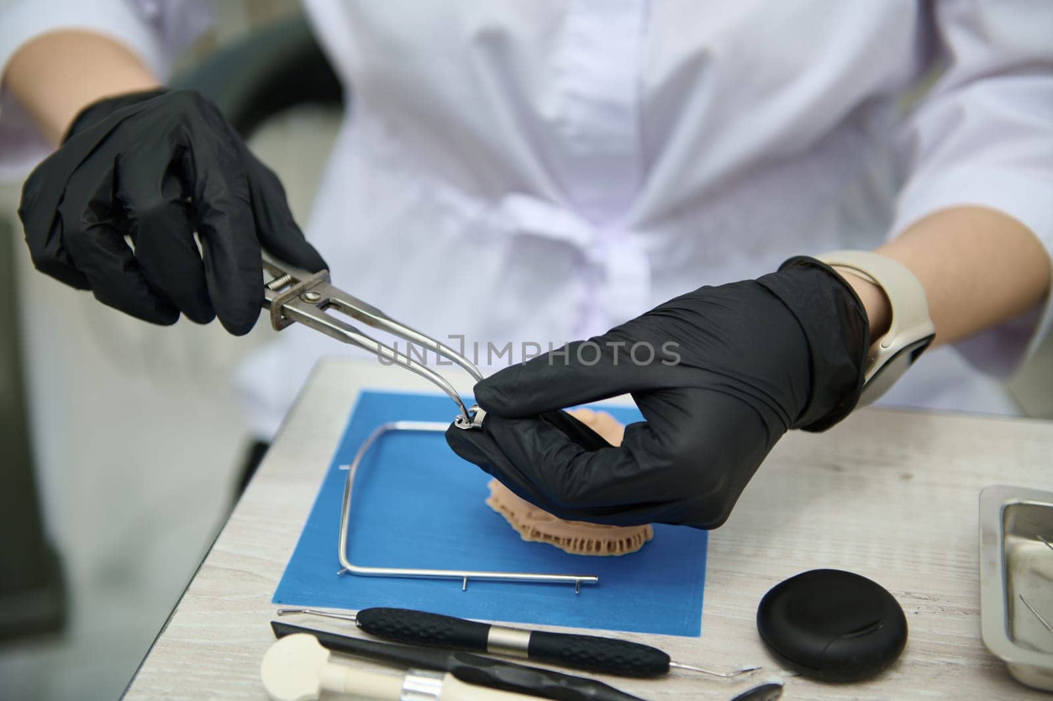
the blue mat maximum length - 14.9cm
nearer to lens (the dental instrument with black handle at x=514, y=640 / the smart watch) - The dental instrument with black handle
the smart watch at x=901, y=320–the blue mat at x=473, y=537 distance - 18.9cm
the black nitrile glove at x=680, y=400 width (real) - 7.9cm
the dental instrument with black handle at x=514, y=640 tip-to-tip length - 16.3cm
